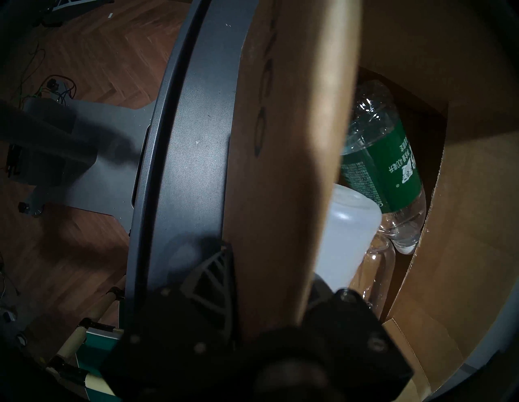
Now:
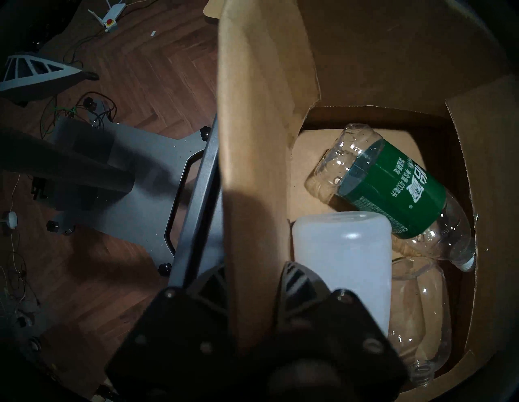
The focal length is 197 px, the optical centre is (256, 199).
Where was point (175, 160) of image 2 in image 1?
[135, 129]
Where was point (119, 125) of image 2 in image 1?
[80, 101]
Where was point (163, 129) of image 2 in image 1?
[122, 102]
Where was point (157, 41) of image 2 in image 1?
[114, 22]
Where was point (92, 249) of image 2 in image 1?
[62, 227]
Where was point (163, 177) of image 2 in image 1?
[125, 146]
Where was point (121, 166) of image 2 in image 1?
[84, 139]
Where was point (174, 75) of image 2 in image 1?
[131, 51]
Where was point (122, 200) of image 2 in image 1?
[87, 172]
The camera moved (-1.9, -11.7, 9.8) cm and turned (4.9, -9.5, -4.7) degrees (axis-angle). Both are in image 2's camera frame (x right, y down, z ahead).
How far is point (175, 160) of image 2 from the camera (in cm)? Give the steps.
Match in image 1: (135, 129)
Lens distortion: too large to triangulate
Depth ≈ 93.6 cm
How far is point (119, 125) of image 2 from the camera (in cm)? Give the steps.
Match in image 1: (80, 101)
Lens distortion: too large to triangulate
Depth ≈ 91.7 cm
